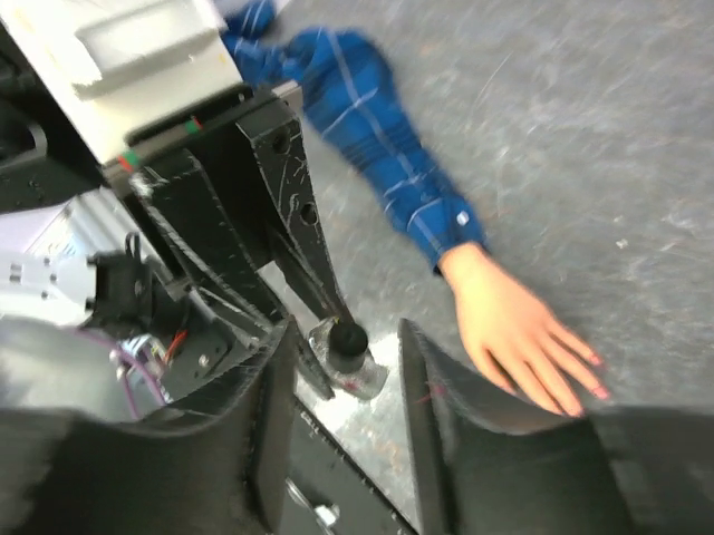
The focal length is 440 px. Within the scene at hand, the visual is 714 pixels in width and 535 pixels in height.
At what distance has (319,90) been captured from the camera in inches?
21.50

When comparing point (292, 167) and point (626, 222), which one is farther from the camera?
point (626, 222)

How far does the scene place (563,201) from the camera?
470 millimetres

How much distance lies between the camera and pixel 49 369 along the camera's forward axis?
0.63 m

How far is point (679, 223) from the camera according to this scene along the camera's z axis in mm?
429

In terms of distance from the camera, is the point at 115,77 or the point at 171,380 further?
the point at 171,380

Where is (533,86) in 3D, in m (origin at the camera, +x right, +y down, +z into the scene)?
(0.214, -0.218, 0.518)

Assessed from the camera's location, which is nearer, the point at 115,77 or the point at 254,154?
the point at 115,77

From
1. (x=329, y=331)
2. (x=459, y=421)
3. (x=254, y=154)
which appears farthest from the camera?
(x=329, y=331)

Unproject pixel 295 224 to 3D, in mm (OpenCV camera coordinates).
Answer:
(-25, -18, 180)

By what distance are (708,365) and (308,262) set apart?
0.41 metres

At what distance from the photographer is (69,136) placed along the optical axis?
0.22m

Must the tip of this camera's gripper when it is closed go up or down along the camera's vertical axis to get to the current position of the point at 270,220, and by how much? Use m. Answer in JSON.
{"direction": "up", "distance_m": 0.043}

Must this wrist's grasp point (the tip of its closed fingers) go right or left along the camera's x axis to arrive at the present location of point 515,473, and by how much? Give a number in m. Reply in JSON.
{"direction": "right", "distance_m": 0.020}

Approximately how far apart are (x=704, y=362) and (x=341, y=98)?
1.524 feet

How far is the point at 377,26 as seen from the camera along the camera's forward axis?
61.9 cm

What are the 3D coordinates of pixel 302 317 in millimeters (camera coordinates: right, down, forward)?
(-63, 59, 528)

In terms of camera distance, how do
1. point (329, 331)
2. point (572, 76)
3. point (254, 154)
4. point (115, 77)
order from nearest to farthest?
1. point (115, 77)
2. point (254, 154)
3. point (329, 331)
4. point (572, 76)

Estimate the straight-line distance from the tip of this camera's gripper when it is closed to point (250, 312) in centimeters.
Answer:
5.2

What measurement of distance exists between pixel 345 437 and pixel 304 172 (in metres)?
0.37

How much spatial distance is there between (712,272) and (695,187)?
0.291 ft

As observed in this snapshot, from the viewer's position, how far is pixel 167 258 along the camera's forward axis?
0.20 m

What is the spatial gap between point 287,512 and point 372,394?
345 millimetres

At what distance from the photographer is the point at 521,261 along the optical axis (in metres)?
0.47

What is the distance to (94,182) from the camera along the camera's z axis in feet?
0.77

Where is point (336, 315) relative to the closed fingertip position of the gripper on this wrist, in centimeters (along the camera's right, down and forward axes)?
(-0.6, 0.1, 4.7)

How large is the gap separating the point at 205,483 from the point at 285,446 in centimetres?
6.0
